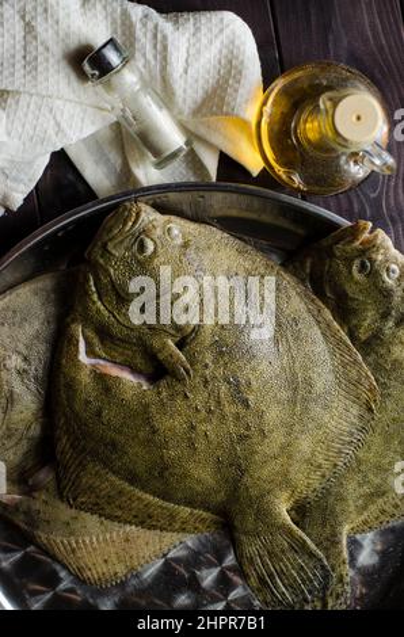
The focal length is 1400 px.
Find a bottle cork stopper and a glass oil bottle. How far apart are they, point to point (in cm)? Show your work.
Bottle cork stopper: pixel (358, 118), depth: about 93.8 cm
Glass oil bottle: pixel (323, 129), depth: about 97.0 cm
Gap across the image: about 2.1 cm
Depth gap = 97.0 - 93.8 = 3.2 cm
Straight-line distance = sqrt(gap across the image^2 + depth gap^2) = sqrt(2.1^2 + 3.2^2) = 3.8 cm
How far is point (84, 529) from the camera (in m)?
0.96
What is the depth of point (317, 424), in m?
0.96
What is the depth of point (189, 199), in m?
0.98
